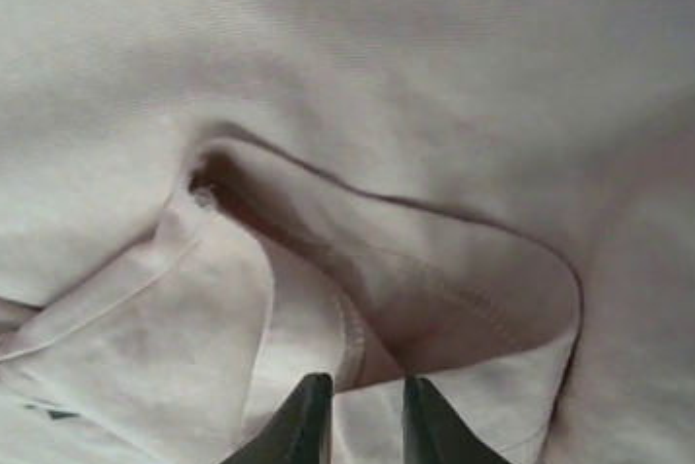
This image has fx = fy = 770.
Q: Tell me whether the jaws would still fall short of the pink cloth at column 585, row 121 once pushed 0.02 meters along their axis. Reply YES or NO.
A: YES
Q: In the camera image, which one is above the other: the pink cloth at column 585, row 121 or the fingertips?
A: the pink cloth at column 585, row 121
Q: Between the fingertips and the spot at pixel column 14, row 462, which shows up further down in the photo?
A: the spot at pixel column 14, row 462
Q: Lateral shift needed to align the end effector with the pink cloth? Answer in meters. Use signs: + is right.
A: +0.040
